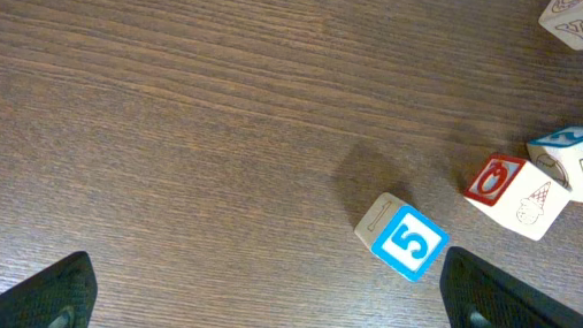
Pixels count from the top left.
(1) narrower than 0.02 meters, the block at (404, 238)? Reply YES or NO.
Solution: NO.
(2) What depth does the camera see the block at (404, 238) at?
Solution: It's 0.185 meters away.
